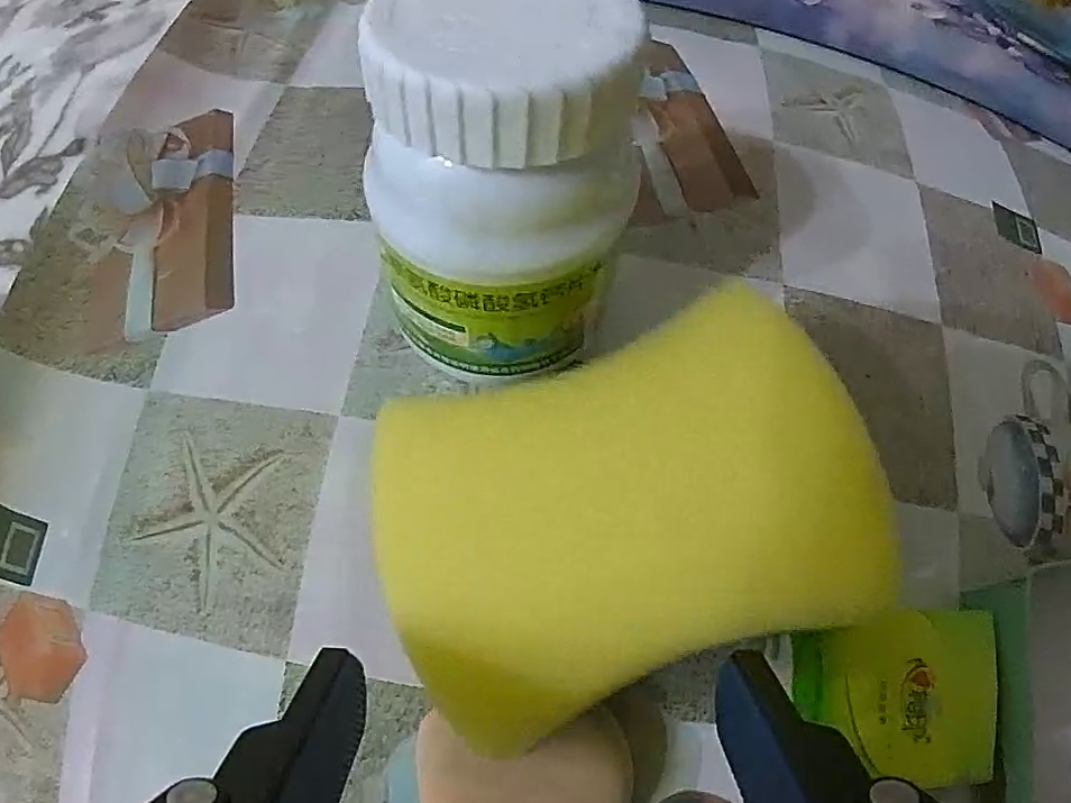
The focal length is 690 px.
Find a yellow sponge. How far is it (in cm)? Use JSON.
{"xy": [647, 507], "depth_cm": 11.7}
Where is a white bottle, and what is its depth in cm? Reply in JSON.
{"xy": [503, 71], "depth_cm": 9.2}
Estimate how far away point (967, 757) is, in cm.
14.0
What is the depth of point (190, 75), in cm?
20.7
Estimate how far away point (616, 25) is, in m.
0.10
